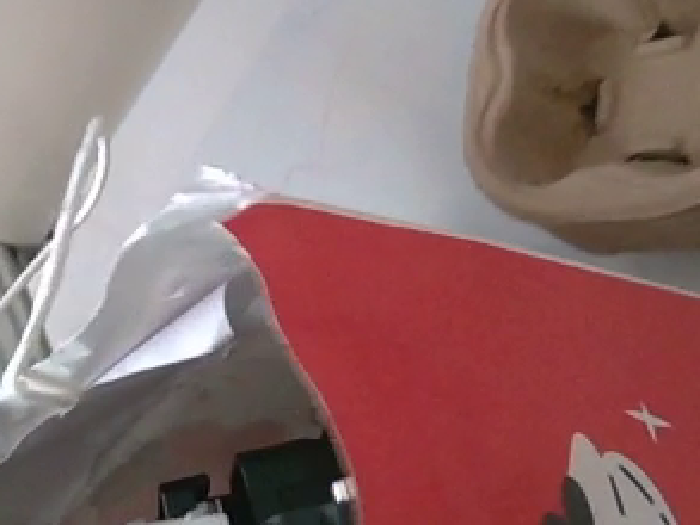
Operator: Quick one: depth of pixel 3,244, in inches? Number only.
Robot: 31.3
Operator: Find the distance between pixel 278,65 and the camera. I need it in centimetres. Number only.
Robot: 58.9
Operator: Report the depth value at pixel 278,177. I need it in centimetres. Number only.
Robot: 55.7
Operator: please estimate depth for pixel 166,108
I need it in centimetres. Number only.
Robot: 66.4
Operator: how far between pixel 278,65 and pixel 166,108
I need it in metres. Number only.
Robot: 0.115
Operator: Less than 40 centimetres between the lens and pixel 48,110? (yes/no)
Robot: No.
